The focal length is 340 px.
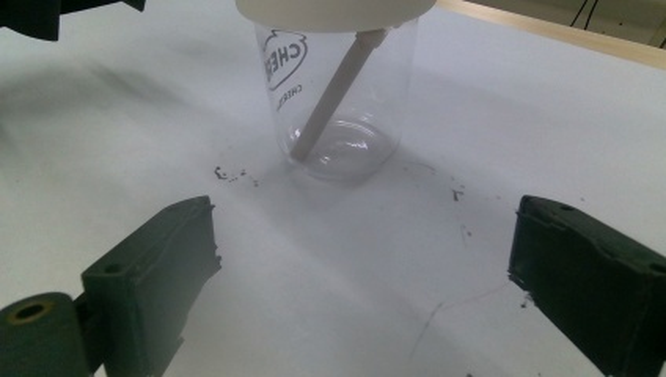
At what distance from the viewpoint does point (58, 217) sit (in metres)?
0.178

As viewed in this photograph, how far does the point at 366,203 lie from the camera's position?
0.600 ft

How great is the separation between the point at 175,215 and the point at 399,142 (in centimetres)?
16.8

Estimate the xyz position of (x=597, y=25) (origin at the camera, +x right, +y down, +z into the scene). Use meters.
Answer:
(0.927, -0.567, 1.184)

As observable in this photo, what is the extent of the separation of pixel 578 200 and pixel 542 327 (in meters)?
0.083

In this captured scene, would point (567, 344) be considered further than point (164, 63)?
No

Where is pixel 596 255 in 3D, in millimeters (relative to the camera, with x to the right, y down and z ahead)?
(53, 14, 68)

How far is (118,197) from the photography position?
0.188 metres

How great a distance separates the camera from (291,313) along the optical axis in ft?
0.459

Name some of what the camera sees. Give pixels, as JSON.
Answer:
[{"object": "cup", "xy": [338, 102]}]

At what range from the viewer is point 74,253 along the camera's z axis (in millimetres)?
162

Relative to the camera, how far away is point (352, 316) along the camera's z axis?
0.455 feet

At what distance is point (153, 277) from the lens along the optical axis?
2.40 inches

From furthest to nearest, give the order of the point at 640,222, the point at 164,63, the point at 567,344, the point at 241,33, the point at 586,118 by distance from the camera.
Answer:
the point at 241,33, the point at 164,63, the point at 586,118, the point at 640,222, the point at 567,344

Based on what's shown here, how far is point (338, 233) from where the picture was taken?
0.169m

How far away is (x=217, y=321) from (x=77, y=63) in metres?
0.300

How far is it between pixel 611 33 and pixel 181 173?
1521 mm

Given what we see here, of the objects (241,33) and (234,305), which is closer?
(234,305)
